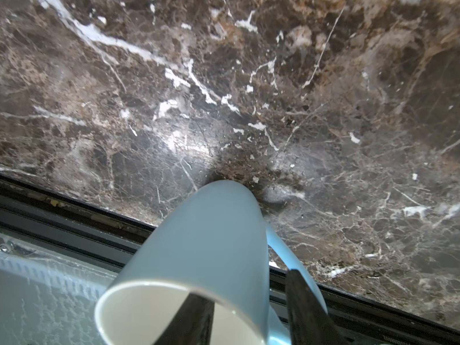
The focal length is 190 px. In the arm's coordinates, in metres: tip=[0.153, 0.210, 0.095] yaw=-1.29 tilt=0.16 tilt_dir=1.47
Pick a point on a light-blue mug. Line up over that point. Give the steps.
Light-blue mug: pixel (204, 254)
Where the gripper would land: (249, 281)
Error right in the picture ≈ -0.020 m
Error up in the picture ≈ 0.017 m
Picture right, in the arm's axes = (cos(yaw), sin(yaw)) = (cos(-1.29), sin(-1.29)) = (0.277, -0.961)
Picture up, in the arm's axes = (-sin(yaw), cos(yaw)) = (0.961, 0.277)
Move = error right · picture right + error up · picture up = -0.020 · (0.277, -0.961) + 0.017 · (0.961, 0.277) = (0.011, 0.024) m
Goal = tip + move = (0.153, 0.210) + (0.011, 0.024) = (0.164, 0.234) m
Length of the move = √(0.011² + 0.024²) = 0.026 m
Lined up before the move (within 0.02 m)? 0.026 ≥ 0.02, so no
